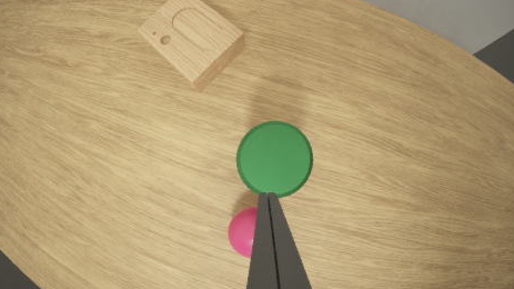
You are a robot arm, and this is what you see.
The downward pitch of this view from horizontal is 85 deg.
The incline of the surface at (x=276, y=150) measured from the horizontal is 0 deg.
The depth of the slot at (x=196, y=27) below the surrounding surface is 0.5 centimeters.
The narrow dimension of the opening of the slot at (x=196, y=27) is 4.2 centimeters.
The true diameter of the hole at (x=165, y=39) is 1.5 centimeters.
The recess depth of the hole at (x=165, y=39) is 0.8 centimeters.
